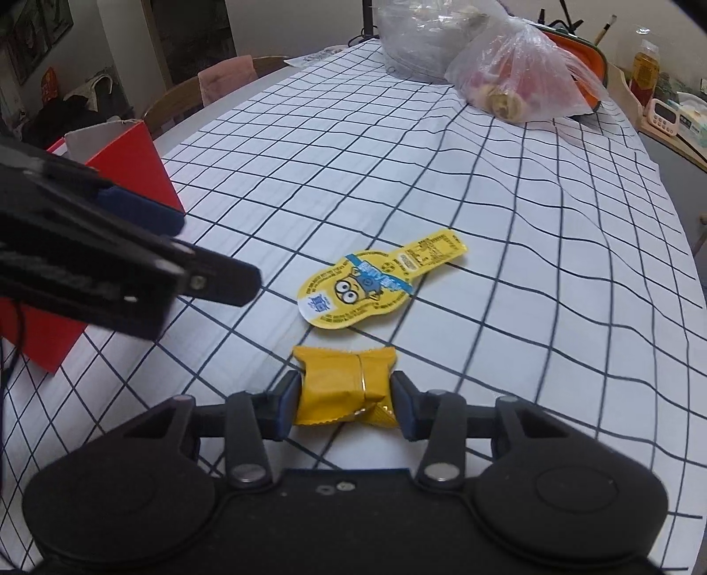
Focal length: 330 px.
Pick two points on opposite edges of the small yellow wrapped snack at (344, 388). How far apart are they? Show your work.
Real size ≈ 3.2 cm
Edge pixels: (344, 422), (345, 351)
Size in the image = √((345 - 344)² + (422 - 351)²) = 71 px
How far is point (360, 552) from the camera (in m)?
0.04
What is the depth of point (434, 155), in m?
0.31
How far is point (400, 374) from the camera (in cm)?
13.1
